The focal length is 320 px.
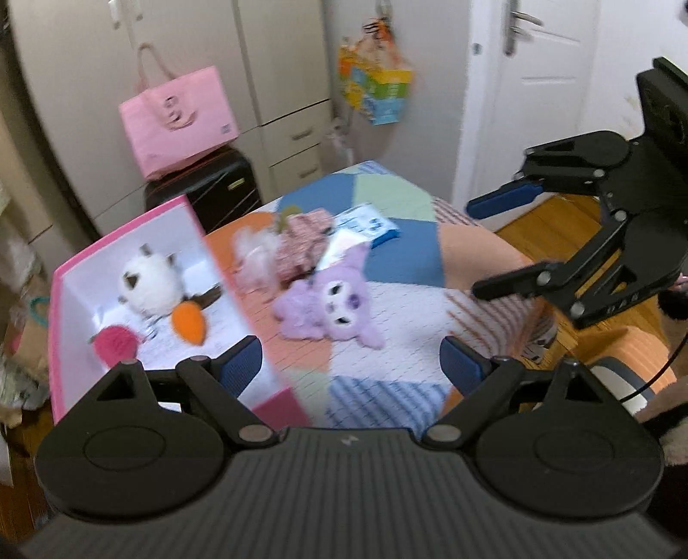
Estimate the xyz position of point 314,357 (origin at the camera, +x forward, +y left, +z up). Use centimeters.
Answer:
(31.8, 3.4, -9.4)

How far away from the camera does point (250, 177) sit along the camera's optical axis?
36.41 inches

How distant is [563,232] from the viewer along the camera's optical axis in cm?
131.4

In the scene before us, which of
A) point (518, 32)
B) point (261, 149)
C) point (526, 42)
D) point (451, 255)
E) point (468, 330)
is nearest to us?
point (468, 330)

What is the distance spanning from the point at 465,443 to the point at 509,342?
30.3 cm

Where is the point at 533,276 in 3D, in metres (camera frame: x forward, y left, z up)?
(0.152, -0.100, -0.006)

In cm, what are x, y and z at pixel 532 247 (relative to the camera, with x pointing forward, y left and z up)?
(126.2, -82.4, 8.1)

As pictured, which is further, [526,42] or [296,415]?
[526,42]

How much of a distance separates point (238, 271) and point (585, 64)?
1581 millimetres

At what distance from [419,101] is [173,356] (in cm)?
92.4

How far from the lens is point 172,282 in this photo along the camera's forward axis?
1.129 ft

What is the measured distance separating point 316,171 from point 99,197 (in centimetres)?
92.2

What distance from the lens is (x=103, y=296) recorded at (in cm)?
33.8

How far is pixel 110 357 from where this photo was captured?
27.3cm

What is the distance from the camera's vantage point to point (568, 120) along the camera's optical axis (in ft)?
3.564

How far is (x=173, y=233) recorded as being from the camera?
361mm

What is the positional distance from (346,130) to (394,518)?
4.496 feet

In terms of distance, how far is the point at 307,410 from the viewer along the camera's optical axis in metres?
0.279

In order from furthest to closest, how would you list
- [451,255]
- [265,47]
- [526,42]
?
[265,47], [526,42], [451,255]

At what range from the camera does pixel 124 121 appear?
0.679 meters

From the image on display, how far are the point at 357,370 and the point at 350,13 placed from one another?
113.7 cm

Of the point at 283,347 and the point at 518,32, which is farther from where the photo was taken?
the point at 518,32

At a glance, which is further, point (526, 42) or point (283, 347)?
point (526, 42)
